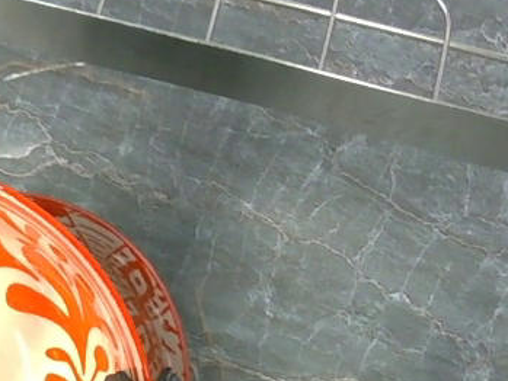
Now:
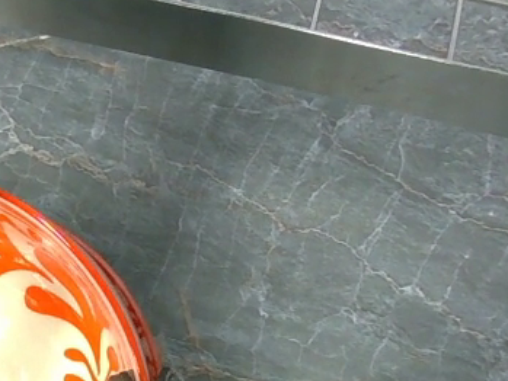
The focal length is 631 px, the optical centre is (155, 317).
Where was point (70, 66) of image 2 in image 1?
[103, 90]
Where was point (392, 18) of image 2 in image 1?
[386, 59]
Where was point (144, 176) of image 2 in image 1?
[166, 189]
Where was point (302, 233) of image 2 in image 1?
[304, 244]
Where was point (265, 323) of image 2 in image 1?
[270, 322]
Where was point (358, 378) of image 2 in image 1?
[351, 373]
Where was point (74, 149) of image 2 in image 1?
[105, 163]
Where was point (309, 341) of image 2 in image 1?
[308, 338]
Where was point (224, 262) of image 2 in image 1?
[235, 267]
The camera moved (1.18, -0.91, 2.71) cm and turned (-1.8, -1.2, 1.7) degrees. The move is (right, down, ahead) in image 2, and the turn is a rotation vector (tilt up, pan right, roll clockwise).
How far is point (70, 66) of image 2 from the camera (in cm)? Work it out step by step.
Match in image 1: (103, 90)
Lens distortion: small
Without the rotation = (103, 90) rotated by (1.8, 1.2, -1.7) degrees = (109, 69)
Shift in x = 109 - 70 = 39 px
Pixels from centre = 109 - 155 = -46 px
Depth = (focal length · move right - pixels from centre · move ahead) / shift = (631 · 1.18 - (-46) · 2.71) / 39 = (744.58 - (-124.66)) / 39 = 869.24 / 39 = 22.3 cm
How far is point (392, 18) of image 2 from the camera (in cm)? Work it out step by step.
Match in image 1: (386, 59)
Lens distortion: small
Without the rotation = (386, 59) rotated by (1.8, 1.2, -1.7) degrees = (396, 26)
Shift in y = 26 - 18 = 8 px, too small to triangulate
Estimated depth ≈ 22.3 cm
